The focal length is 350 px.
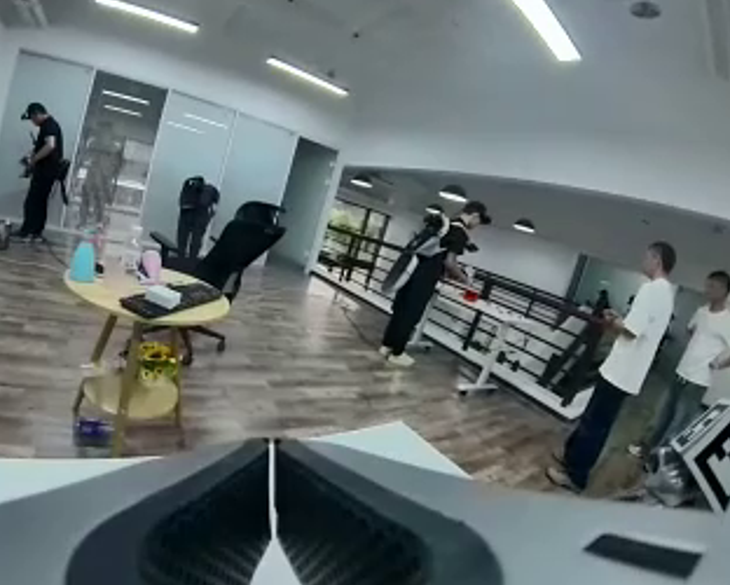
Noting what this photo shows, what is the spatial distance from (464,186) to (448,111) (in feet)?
6.74

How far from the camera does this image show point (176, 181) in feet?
14.68

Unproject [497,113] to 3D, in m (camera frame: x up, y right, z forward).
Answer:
(2.058, 1.638, 3.946)

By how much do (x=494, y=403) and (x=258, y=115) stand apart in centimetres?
497.0

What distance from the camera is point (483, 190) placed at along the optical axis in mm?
6069

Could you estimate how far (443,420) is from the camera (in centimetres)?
258.0

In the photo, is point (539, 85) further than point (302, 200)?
No

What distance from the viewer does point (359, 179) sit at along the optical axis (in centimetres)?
581.7

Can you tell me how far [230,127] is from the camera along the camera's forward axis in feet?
15.51

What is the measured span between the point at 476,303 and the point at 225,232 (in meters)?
2.38

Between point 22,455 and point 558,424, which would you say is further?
point 558,424

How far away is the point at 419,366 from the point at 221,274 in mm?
2249

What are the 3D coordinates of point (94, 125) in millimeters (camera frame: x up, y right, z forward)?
(2289, -3543, 3540)

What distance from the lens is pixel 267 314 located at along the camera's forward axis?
3519 mm

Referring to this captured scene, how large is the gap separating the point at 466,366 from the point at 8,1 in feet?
23.15

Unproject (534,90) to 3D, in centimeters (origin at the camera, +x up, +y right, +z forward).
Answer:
(215.0, 196.2, 355.1)

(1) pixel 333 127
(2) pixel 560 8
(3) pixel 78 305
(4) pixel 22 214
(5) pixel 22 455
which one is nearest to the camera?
(5) pixel 22 455

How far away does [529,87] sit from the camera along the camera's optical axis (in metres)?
3.59

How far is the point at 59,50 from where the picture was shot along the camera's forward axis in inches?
114.07

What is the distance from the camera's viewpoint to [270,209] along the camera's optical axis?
76.89 inches

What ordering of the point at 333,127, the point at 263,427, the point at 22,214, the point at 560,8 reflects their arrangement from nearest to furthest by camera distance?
the point at 263,427 → the point at 560,8 → the point at 22,214 → the point at 333,127

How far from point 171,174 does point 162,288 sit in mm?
4370

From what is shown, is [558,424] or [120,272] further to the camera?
[558,424]
